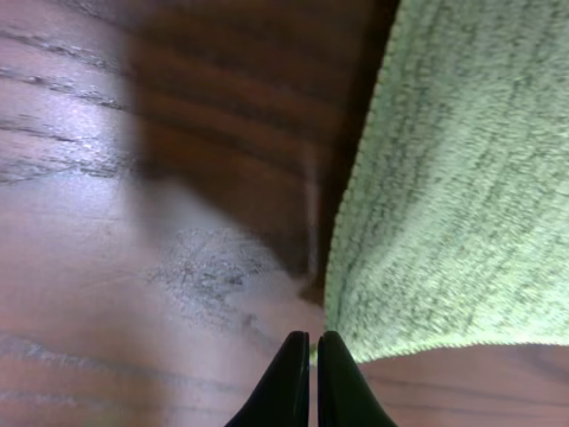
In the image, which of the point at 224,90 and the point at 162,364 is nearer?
the point at 224,90

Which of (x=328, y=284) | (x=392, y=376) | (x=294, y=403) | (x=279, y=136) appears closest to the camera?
(x=294, y=403)

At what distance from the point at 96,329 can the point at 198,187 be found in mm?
52

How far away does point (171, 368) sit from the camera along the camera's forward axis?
0.120 metres

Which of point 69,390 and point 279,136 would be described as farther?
point 69,390

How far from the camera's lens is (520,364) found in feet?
0.496

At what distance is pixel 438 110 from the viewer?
0.085 meters

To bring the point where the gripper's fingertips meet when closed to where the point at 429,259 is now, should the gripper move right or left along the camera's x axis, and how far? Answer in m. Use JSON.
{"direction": "right", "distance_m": 0.036}

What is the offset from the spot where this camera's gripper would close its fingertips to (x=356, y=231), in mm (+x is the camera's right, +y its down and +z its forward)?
(13, -29, 4)

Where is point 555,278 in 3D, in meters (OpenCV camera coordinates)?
(0.089, 0.021, 0.120)

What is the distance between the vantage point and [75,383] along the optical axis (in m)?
0.117

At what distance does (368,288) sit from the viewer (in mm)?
110

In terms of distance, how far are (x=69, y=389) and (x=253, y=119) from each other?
99mm

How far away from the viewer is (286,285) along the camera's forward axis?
10.9 centimetres

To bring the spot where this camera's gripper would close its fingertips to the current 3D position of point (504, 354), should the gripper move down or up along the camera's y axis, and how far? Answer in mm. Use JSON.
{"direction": "down", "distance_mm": 22}

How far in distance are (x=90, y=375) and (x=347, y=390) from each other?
0.087 metres

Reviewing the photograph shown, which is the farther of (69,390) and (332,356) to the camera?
(69,390)

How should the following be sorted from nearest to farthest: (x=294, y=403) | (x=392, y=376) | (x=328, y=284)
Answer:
(x=294, y=403), (x=328, y=284), (x=392, y=376)

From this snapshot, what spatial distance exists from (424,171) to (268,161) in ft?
0.125

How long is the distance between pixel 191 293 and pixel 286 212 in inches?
1.36

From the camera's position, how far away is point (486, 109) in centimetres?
8.7

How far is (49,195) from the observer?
8.5 centimetres

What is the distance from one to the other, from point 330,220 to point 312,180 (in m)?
0.013

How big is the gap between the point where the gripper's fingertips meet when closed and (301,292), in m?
0.020

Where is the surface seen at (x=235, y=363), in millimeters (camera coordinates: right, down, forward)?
(-15, 47, 123)

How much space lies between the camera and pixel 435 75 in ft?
0.264

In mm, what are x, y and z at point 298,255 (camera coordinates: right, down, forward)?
(4, 11, 104)
